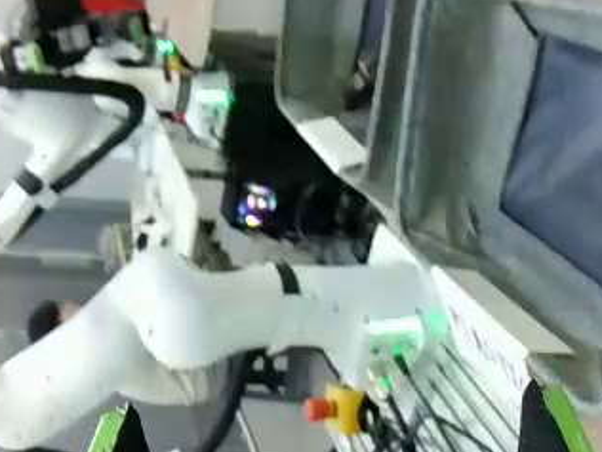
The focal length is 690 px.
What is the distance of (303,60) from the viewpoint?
86.8 cm

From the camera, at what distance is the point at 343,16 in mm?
846

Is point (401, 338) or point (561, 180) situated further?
point (401, 338)

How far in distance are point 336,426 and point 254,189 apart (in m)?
1.380

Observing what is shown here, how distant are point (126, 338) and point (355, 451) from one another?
47.7 centimetres

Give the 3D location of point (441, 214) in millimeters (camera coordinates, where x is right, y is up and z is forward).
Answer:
(122, 10, 595)

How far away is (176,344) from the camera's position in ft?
2.645

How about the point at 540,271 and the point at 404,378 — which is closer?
the point at 540,271

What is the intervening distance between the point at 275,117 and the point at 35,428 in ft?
4.653

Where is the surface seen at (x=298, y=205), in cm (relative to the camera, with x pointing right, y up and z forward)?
(-1.0, 7.5, 246.5)

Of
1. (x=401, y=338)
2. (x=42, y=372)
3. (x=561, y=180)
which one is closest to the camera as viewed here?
(x=561, y=180)

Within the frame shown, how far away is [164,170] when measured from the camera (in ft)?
7.937

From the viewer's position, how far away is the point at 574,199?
495 millimetres

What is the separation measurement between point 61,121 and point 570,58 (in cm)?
53.8

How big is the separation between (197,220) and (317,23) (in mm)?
1458

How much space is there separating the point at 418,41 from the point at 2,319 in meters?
4.458

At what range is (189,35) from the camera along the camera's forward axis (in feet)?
6.215

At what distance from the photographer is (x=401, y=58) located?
0.595 meters

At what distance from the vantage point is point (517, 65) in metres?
0.542

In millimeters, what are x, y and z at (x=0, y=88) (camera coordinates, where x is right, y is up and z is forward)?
(-309, 143, 663)

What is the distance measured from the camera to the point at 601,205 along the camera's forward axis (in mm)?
471

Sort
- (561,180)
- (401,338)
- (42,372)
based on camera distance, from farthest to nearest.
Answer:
(401,338), (42,372), (561,180)

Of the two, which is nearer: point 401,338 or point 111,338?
point 111,338
